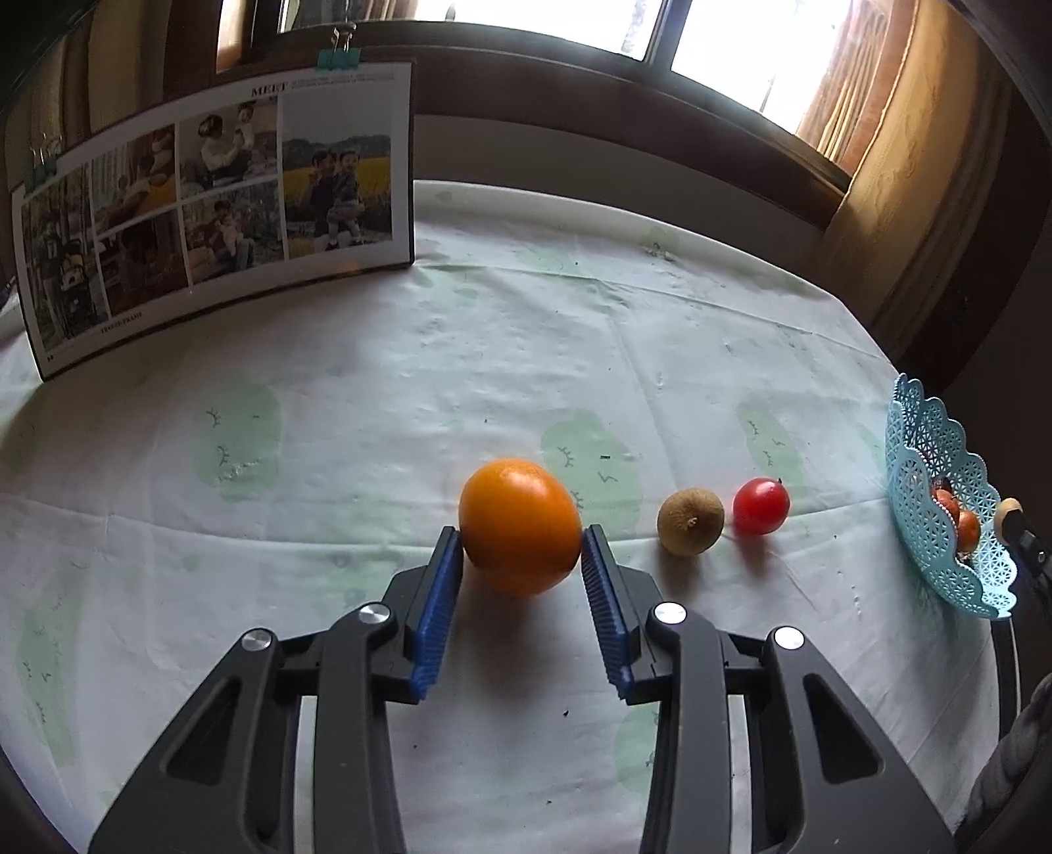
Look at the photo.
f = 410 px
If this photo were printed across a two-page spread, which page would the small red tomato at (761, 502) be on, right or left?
right
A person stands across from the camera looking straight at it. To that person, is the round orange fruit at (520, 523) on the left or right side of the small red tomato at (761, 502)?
right
